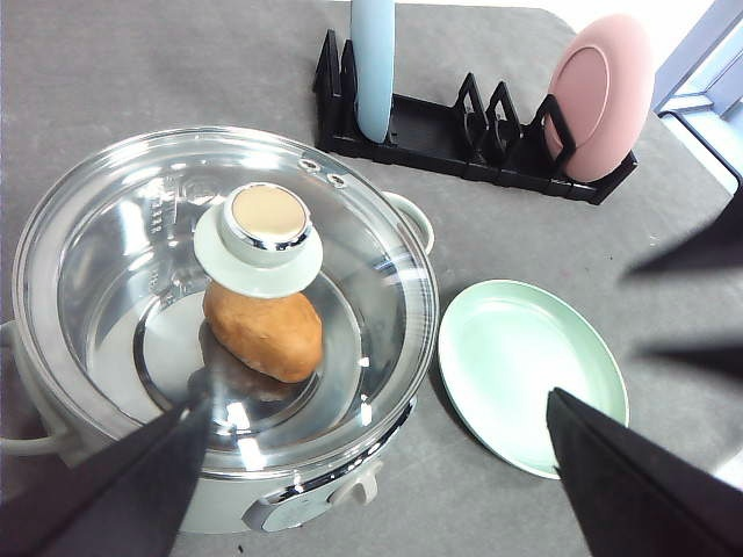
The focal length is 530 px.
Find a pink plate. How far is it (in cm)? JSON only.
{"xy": [601, 78], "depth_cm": 62.5}
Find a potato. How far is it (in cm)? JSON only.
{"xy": [274, 335], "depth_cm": 34.8}
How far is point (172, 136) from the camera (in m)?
0.35
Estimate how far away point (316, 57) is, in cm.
72.8
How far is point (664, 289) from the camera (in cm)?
69.3
